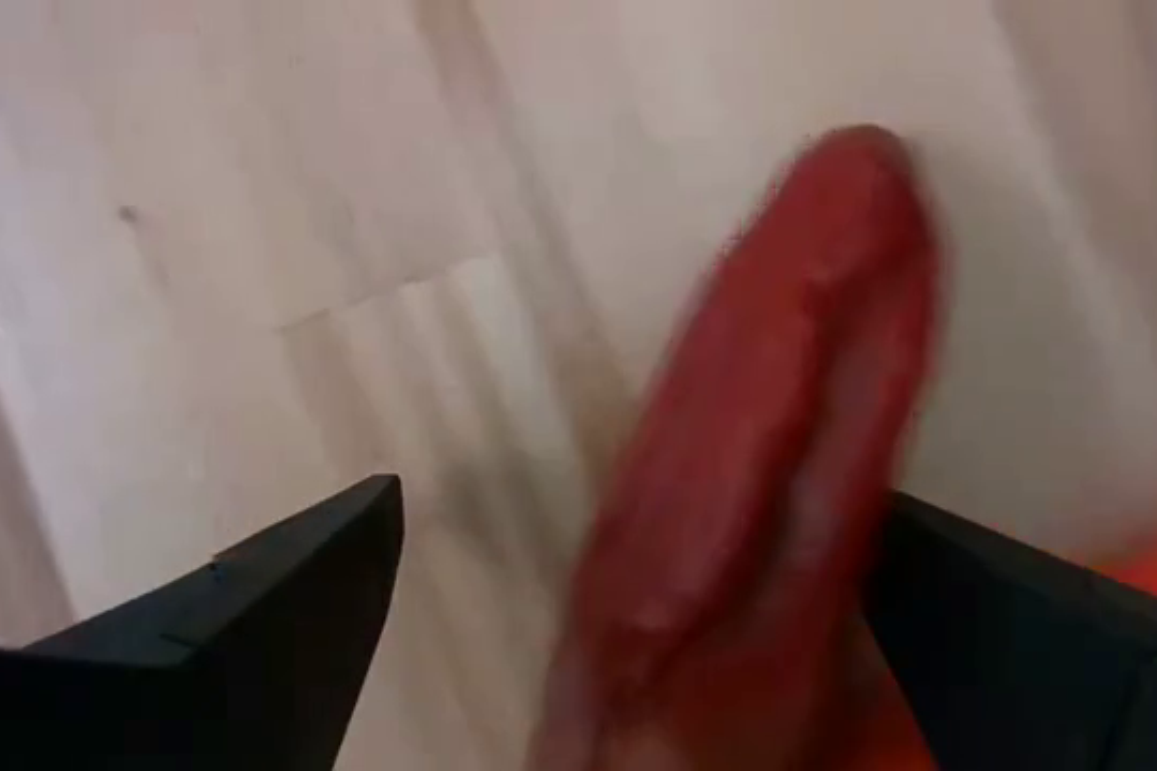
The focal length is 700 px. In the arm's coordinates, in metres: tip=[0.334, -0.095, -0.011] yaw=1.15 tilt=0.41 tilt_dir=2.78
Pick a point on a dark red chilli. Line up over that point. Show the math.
Dark red chilli: pixel (763, 472)
Where the gripper would land: (638, 511)
Offset right in the image ~ 0.014 m
Offset up in the image ~ 0.008 m
Image right, in the arm's axes = (cos(yaw), sin(yaw)) = (cos(1.15), sin(1.15)) = (0.408, 0.913)
Image up, in the arm's axes = (-sin(yaw), cos(yaw)) = (-0.913, 0.408)
Move = offset right * image right + offset up * image up = 0.014 * (0.408, 0.913) + 0.008 * (-0.913, 0.408) = (-0.002, 0.016) m
Target = tip + move = (0.334, -0.095) + (-0.002, 0.016) = (0.332, -0.079) m
Distance to move = sqrt((-0.002)**2 + 0.016**2) = 0.016 m
Lined up before moving (within 0.02 m)? 0.016 < 0.02, so yes
